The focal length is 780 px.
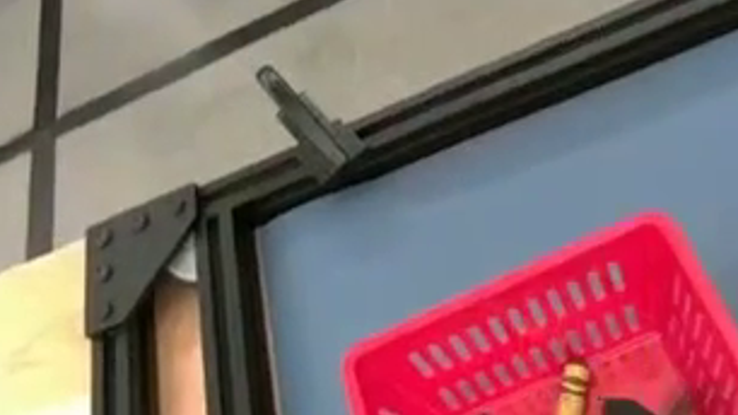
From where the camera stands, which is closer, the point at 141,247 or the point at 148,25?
the point at 141,247

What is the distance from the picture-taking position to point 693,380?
0.246 metres

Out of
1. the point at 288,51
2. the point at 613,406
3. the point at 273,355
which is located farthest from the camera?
the point at 288,51

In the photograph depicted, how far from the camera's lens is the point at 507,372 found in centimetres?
27.0

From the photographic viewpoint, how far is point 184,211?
1.216ft

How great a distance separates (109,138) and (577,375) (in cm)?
169.5

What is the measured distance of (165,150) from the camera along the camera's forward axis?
5.657 ft

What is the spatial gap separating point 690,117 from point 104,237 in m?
0.270

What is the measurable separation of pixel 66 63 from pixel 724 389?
2.048m

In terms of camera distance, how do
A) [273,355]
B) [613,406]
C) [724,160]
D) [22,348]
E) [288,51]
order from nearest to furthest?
[613,406] < [724,160] < [273,355] < [22,348] < [288,51]

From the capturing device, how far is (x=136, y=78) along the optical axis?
1.900 metres

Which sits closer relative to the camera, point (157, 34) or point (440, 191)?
point (440, 191)

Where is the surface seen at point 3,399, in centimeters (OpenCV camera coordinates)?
(-17.6, 9.4, 38.9)

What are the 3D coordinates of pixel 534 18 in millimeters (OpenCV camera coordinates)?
(313, -352, 1492)

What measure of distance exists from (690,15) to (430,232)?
5.54 inches

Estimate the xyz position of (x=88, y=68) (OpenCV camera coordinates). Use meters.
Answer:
(-0.663, -0.323, 1.995)

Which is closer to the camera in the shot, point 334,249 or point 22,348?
point 334,249

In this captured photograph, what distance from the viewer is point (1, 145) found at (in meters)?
1.986

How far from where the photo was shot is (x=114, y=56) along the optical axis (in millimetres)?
1982

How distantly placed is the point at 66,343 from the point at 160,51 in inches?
63.50

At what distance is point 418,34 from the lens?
160.2 centimetres

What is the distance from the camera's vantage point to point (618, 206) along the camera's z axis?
0.306m

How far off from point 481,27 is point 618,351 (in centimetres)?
133.6
